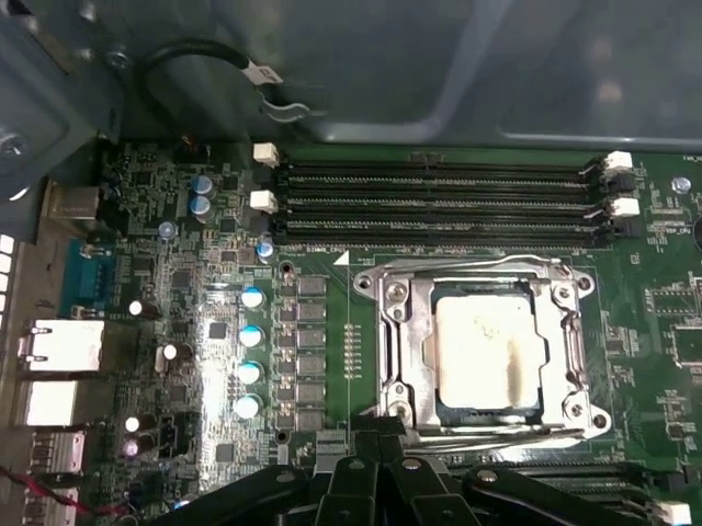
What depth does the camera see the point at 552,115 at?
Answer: It's about 7.0 inches away.
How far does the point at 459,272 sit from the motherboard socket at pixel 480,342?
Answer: It's about 1.2 inches.
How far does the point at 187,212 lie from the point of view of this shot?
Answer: 7.3 inches.
